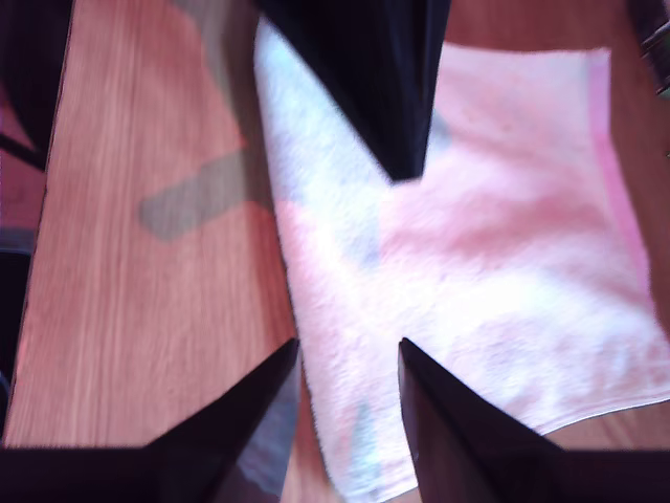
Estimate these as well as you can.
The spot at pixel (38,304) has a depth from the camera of 6.3 inches.
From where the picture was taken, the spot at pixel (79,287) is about 6.6 inches away.
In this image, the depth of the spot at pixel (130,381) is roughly 6.4 inches.
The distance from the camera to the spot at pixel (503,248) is 9.9 inches.
